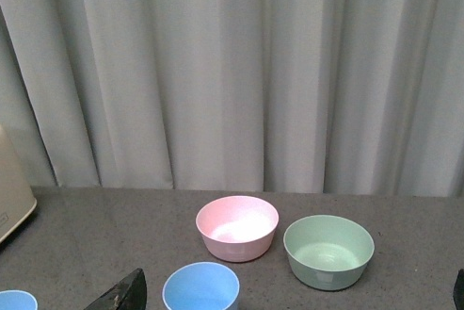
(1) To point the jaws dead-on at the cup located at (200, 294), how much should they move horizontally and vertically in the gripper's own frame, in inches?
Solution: Move the gripper 3.0in left and 9.1in down.
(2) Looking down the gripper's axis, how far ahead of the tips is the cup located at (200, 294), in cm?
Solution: 22.7cm along the approach axis.
